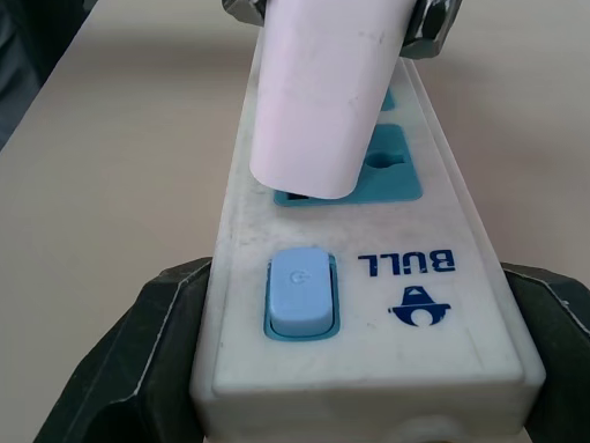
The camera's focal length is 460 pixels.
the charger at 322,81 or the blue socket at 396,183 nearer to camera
The charger is nearer the lens.

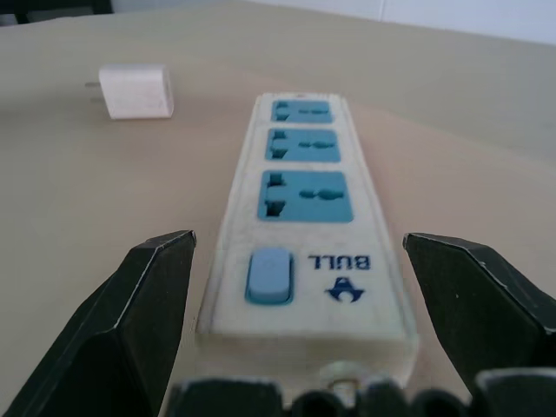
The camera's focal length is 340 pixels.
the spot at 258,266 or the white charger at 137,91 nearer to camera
The spot at 258,266 is nearer the lens.

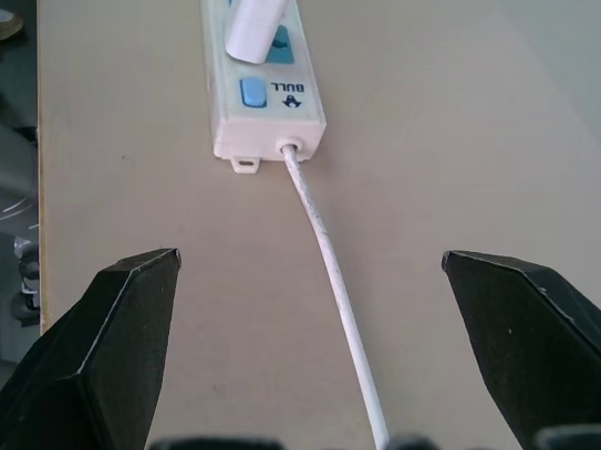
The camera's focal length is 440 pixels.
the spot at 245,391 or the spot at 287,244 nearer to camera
The spot at 245,391 is nearer the lens.

